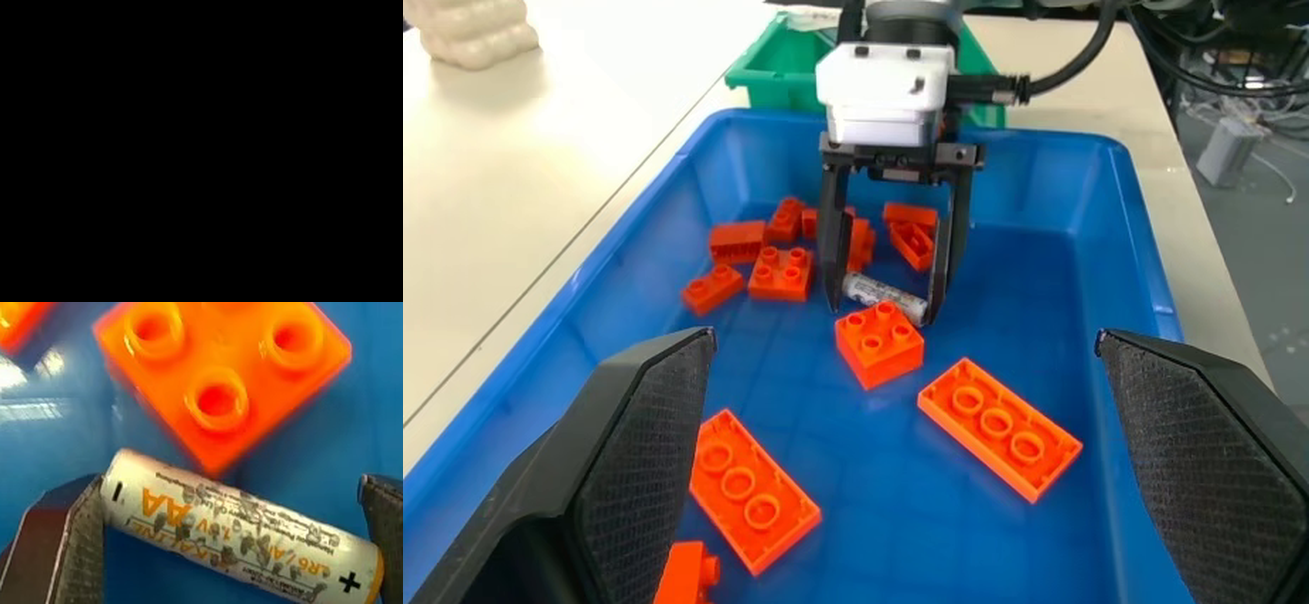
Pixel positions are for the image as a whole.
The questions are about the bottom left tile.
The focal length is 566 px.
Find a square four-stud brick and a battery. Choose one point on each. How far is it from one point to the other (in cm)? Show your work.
Square four-stud brick: pixel (220, 342), depth ~ 9.6 cm
Battery: pixel (238, 553), depth ~ 9.5 cm
Gap in the image plane ~ 3.6 cm
Depth gap = 9.6 - 9.5 = 0.1 cm
Total distance = sqrt(gap in the image plane**2 + depth gap**2) = sqrt(3.6**2 + 0.1**2) = 3.6 cm
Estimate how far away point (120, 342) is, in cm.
9.6
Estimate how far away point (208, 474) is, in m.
0.109
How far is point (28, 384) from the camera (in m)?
0.111
